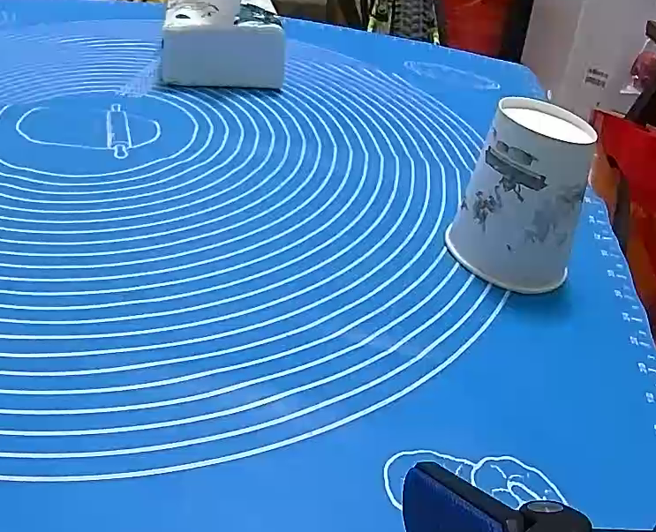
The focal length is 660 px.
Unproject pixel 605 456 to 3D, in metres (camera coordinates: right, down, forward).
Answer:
(0.112, 0.071, 0.236)

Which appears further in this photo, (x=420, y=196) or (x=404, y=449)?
(x=420, y=196)

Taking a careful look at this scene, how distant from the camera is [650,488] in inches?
8.89

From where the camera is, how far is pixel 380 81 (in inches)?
21.23

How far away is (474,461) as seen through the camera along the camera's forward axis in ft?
0.736

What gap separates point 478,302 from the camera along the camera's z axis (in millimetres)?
305

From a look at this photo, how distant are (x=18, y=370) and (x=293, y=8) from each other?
2353 mm

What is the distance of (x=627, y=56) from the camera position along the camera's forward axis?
139.1 cm

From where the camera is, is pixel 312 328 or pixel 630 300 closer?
pixel 312 328

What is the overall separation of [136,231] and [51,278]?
0.053m

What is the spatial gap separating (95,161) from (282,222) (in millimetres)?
119

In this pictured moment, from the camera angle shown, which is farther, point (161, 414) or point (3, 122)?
point (3, 122)

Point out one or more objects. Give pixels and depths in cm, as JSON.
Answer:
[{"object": "blue mat", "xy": [206, 332], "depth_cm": 25.7}]

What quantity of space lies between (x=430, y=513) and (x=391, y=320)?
0.164m

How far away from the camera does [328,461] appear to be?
21.4cm

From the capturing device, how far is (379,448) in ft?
0.730

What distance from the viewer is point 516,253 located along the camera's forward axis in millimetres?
307

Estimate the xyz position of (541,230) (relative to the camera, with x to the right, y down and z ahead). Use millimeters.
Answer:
(102, -18, 301)
